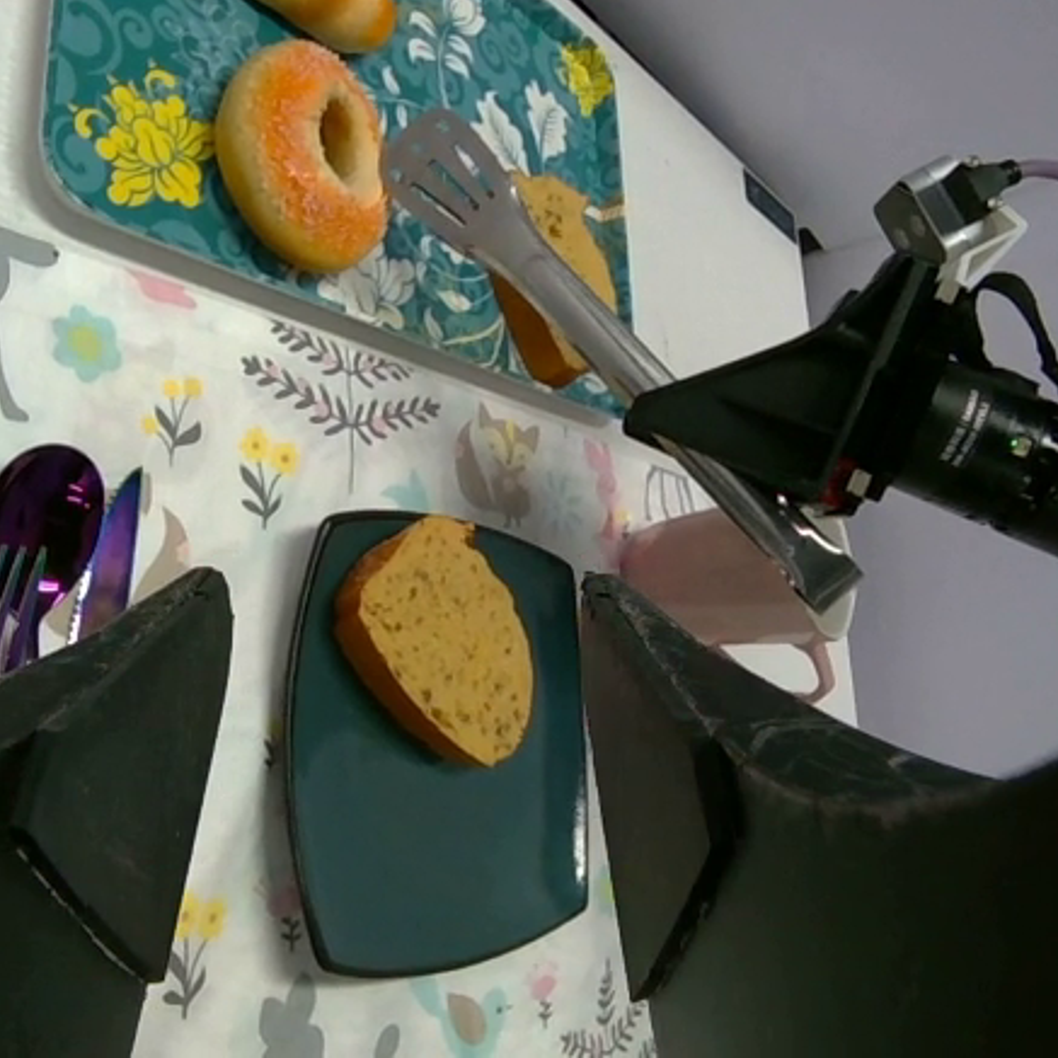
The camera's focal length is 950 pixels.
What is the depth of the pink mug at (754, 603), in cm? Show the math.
True size ≈ 11.8 cm
Edge pixels: (640, 533), (827, 648)
Apparent size = √((827 - 640)² + (648 - 533)²) = 220 px
Depth = focal length × true size / apparent size = 950 × 11.8 / 220 = 51.0 cm
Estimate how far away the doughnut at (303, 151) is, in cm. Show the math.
True size ≈ 9.3 cm
Edge pixels: (267, 49), (341, 270)
Apparent size = √((341 - 267)² + (270 - 49)²) = 233 px
Depth = focal length × true size / apparent size = 950 × 9.3 / 233 = 37.9 cm
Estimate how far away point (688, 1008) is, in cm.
8.6
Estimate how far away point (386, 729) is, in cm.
38.4
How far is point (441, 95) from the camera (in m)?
0.511
